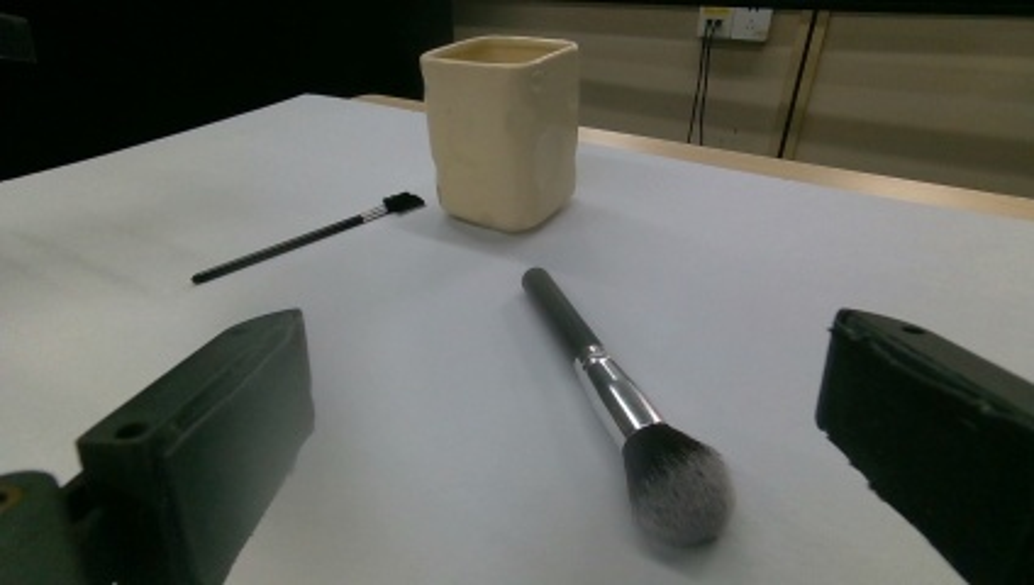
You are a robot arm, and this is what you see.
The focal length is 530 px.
1. Does the cup fail to be farther from the lens than the makeup brush located at [679, 488]?
No
2. Between the claim that the cup is further left than the makeup brush located at [679, 488] and the claim that the makeup brush located at [679, 488] is further left than the cup, which is mistaken, the first claim or the second claim?
The second claim
3. Moving at the same steady speed straight from the camera, which could the gripper reach last, the makeup brush located at [679, 488] or the cup?
The cup
4. If the image were flipped top-to-bottom, would the makeup brush located at [679, 488] lie to the left or right of the cup?
Right
5. Moving your eyes upward from the bottom of the picture, which do you hit first: the makeup brush located at [679, 488] or the cup?
The makeup brush
